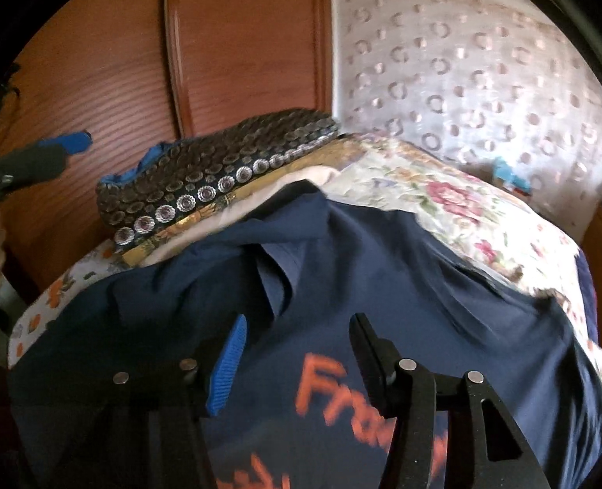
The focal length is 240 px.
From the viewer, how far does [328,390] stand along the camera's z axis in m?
0.123

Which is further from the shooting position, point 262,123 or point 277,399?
point 262,123

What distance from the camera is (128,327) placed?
141 millimetres

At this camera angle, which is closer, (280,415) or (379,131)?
(280,415)

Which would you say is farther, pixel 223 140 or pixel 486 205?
pixel 486 205

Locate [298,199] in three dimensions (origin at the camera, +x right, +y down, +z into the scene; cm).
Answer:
(-0.3, -4.1, 22.4)

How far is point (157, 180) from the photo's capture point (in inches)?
8.35

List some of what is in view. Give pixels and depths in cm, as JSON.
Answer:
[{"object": "folded sleeve", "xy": [276, 280], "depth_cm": 17.9}]

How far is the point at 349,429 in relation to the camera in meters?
0.105

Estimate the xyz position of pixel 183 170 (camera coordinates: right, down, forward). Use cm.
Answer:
(-11.7, -7.4, 21.6)

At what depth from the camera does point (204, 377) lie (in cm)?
6.3

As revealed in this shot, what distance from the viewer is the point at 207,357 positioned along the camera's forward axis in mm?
74

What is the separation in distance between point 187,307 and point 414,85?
6.091 ft

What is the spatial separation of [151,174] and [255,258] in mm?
172

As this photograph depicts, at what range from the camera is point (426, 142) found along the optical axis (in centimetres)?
148.9

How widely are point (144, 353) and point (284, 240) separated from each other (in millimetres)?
142

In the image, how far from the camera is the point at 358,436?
101 mm

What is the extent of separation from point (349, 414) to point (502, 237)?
31.35 inches
